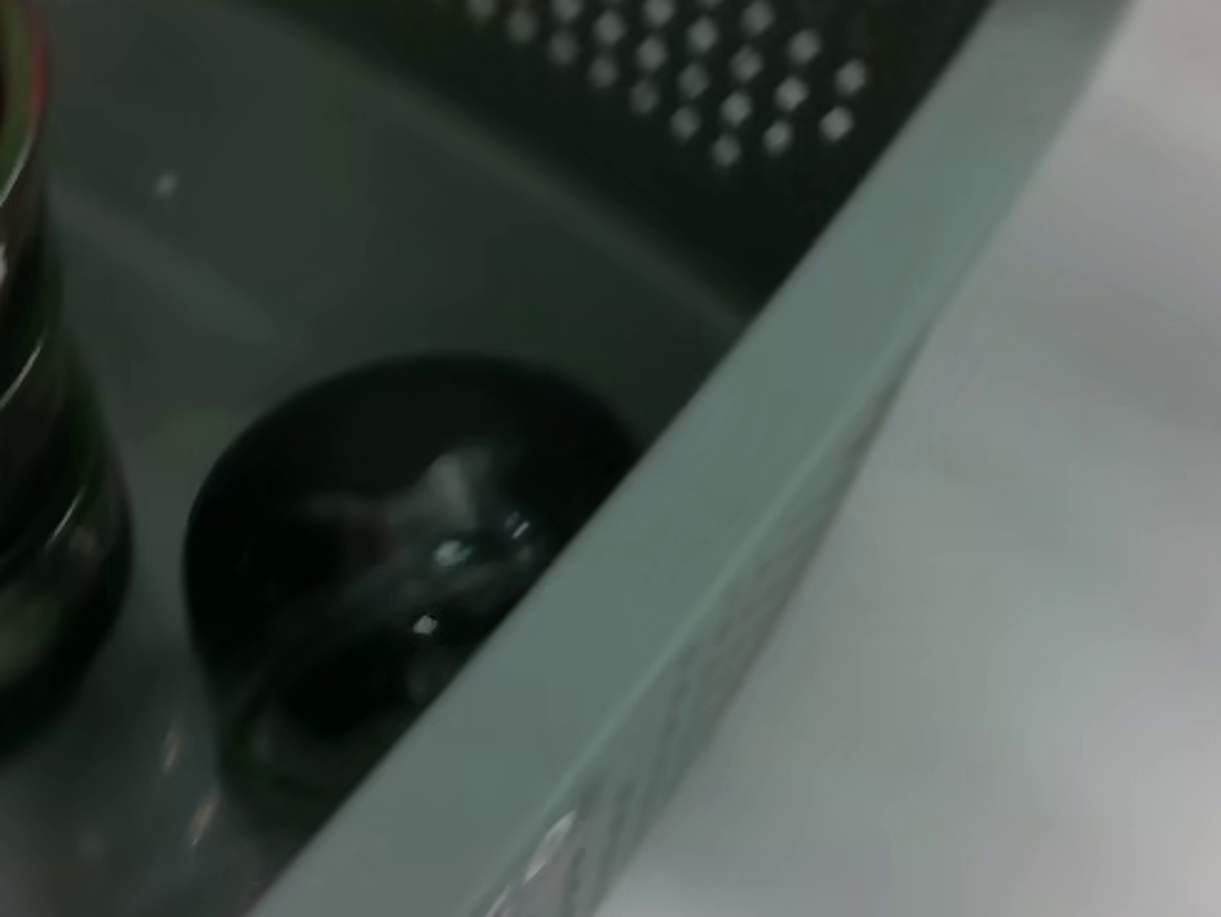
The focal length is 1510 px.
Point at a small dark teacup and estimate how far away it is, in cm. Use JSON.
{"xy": [402, 554], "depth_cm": 20.0}
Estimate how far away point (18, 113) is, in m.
0.164
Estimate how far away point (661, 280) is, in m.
0.317
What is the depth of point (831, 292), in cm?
11.8
